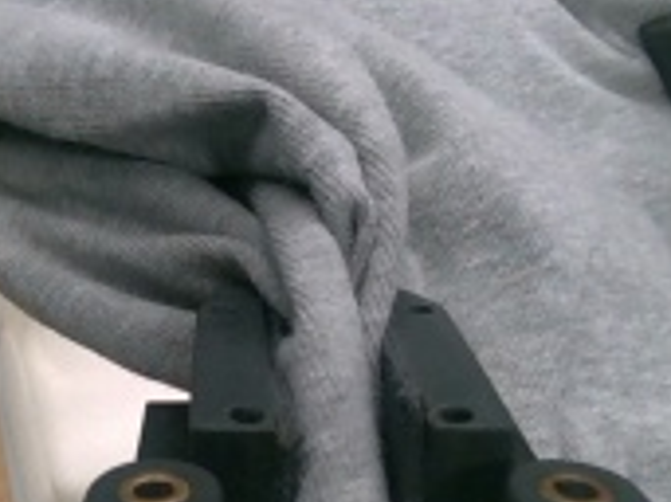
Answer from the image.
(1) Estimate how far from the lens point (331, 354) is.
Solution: 9.3 centimeters
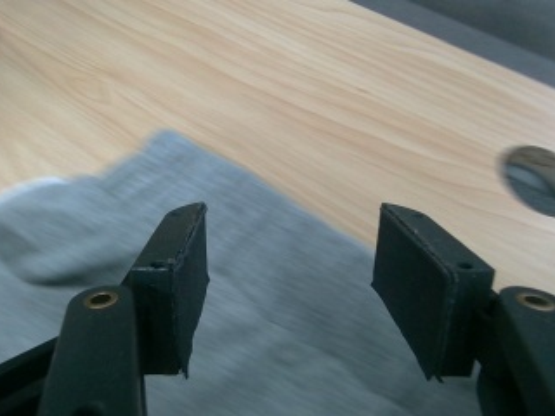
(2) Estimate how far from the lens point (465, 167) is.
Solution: 21.8 centimeters
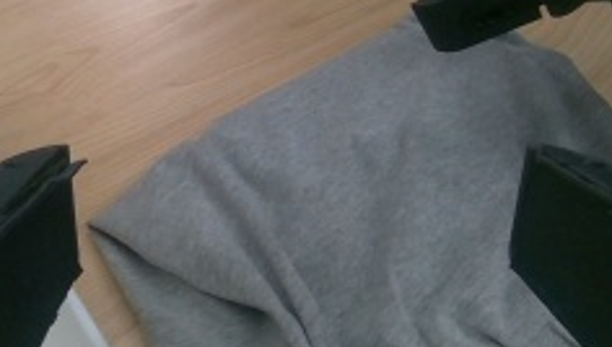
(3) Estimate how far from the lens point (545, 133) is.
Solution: 26.7 centimeters
